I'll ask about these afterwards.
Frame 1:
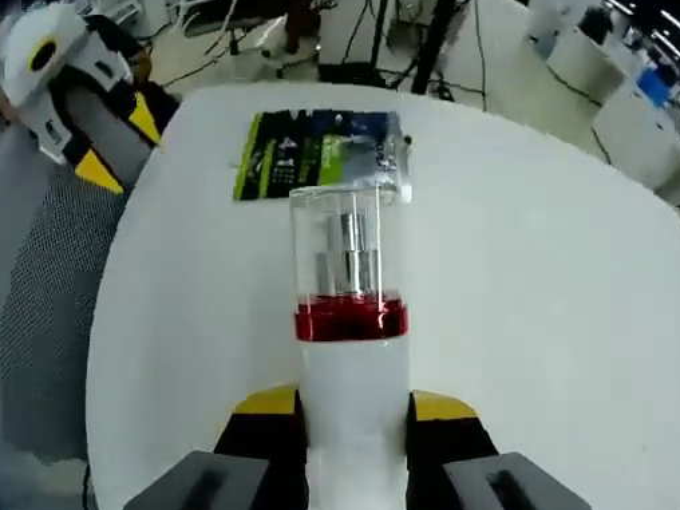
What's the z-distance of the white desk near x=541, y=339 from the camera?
19.9 cm
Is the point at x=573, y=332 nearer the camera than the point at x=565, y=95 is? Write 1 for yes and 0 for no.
1
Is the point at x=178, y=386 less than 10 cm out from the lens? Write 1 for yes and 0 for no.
0
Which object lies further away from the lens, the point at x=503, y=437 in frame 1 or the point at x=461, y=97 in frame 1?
The point at x=461, y=97 in frame 1
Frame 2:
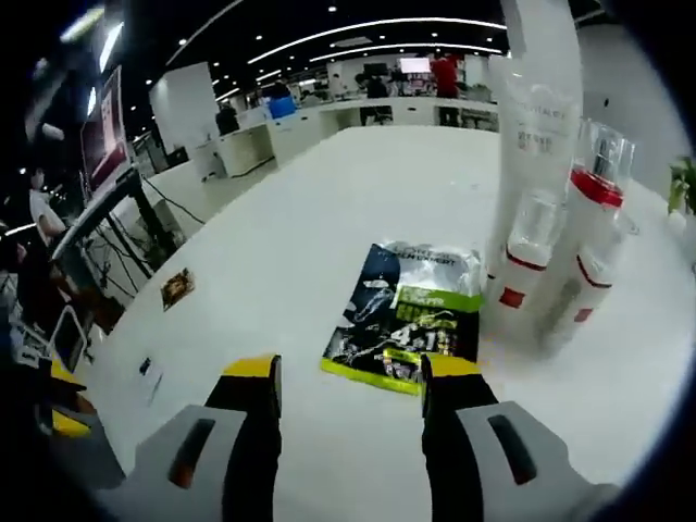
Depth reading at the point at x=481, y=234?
24.9 cm
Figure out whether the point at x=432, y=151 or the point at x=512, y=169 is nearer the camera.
The point at x=512, y=169
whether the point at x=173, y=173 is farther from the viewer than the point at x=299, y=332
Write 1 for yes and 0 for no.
1
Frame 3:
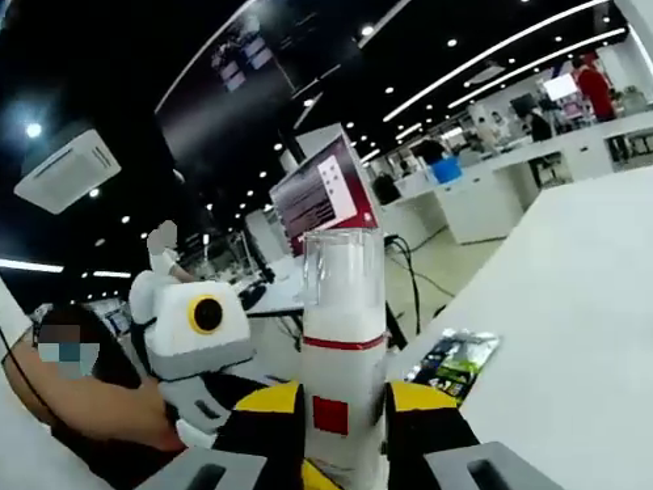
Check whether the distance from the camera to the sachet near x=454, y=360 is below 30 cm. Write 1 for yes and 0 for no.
0
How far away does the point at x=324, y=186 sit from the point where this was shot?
66.1 cm
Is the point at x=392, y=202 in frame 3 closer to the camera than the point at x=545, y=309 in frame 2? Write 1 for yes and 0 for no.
0
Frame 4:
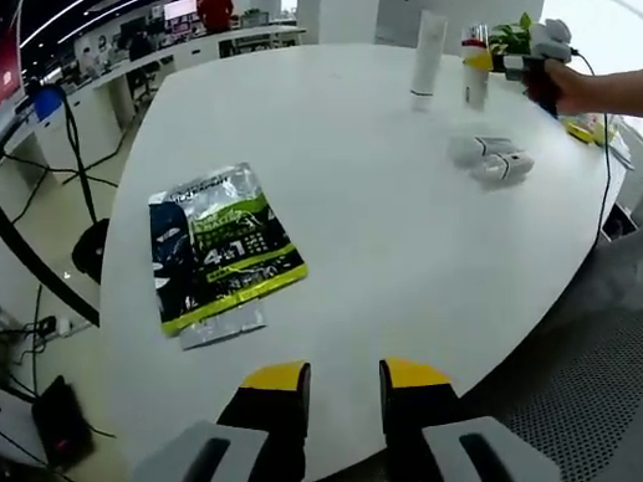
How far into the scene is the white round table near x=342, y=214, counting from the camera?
22.8 cm
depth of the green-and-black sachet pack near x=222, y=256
19.5 cm
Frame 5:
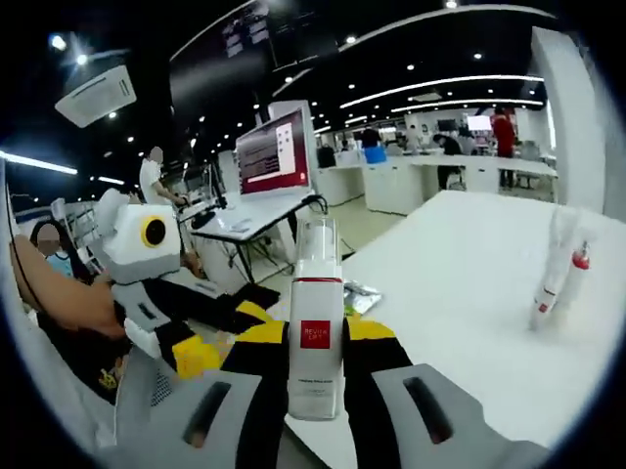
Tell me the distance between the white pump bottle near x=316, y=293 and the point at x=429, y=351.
26.1 cm
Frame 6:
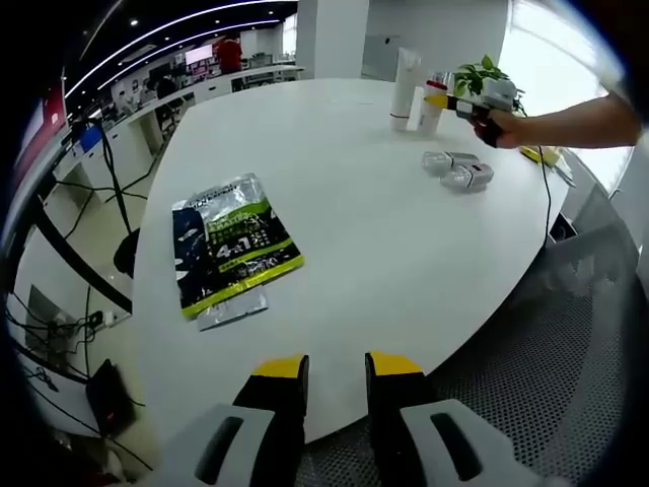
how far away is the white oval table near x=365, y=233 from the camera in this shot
20.4 cm
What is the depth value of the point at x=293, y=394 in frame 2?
15.0 cm
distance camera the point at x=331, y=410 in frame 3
9.1 cm
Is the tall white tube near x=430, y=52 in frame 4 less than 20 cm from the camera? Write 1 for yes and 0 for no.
0
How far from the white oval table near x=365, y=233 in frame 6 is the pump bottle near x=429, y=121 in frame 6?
35.3 cm
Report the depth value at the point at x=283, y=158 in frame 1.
25.6 cm
